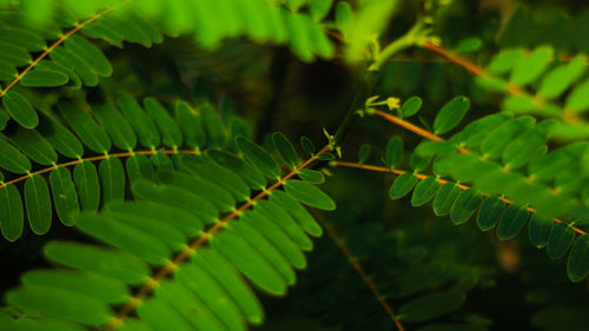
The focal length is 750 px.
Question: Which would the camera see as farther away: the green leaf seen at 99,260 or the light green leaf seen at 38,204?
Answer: The light green leaf

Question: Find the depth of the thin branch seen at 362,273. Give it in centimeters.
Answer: 22.3 cm

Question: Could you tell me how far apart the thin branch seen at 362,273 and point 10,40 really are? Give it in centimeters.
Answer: 11.7 cm

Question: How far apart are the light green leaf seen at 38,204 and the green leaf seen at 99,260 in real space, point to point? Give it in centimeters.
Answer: 4.5 cm

